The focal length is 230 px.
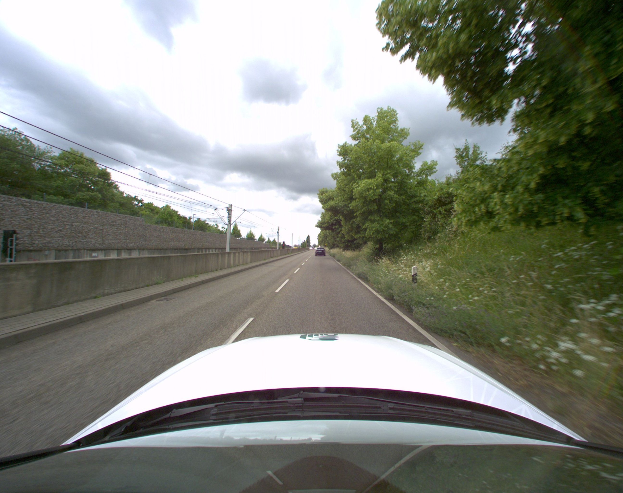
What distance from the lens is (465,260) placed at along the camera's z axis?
7.97 metres

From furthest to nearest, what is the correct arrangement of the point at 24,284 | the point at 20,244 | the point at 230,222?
the point at 230,222, the point at 20,244, the point at 24,284

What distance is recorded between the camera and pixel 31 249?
12464mm

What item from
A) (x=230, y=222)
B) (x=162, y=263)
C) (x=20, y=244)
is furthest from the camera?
(x=230, y=222)

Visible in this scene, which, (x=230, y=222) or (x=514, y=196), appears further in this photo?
(x=230, y=222)

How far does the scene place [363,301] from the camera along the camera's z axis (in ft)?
21.0

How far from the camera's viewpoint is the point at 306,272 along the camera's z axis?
45.9 ft

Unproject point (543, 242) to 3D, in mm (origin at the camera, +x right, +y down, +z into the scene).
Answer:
(6146, -60, 6282)

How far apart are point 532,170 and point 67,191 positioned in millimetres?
40090

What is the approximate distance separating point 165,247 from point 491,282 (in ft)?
85.9

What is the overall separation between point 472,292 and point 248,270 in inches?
505

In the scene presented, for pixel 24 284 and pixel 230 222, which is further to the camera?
pixel 230 222

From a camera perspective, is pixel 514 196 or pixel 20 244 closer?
pixel 514 196

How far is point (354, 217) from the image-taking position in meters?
17.4

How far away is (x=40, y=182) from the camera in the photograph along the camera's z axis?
98.7 feet

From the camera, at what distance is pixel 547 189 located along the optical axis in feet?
10.6

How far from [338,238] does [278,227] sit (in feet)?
109

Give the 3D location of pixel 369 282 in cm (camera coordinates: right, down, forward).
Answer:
(227, 159, 991)

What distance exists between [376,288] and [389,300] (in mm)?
1454

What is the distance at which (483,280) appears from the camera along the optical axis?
562 cm

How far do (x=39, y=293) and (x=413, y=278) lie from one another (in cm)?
855

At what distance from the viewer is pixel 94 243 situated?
16.0 meters

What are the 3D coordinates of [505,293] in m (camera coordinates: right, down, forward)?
(3.55, 0.88, 4.36)
